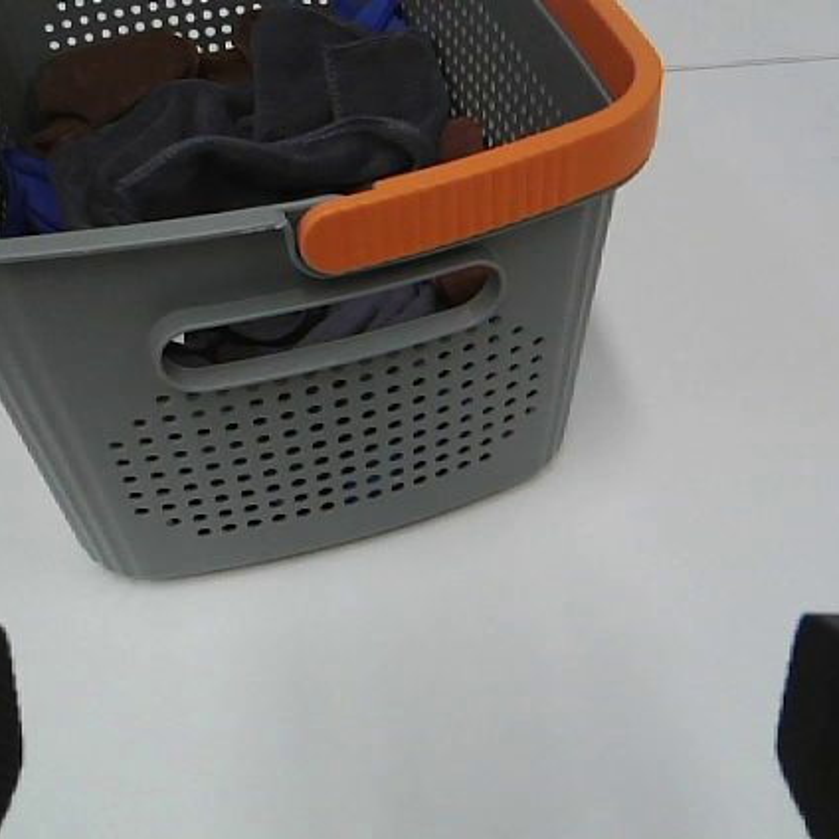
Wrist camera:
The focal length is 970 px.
Question: What is the Euclidean distance from the gripper fingertips to the grey basket at 181,473? Use a full sentence.
Answer: The grey basket at 181,473 is located 26.1 cm from the end effector's fingertips.

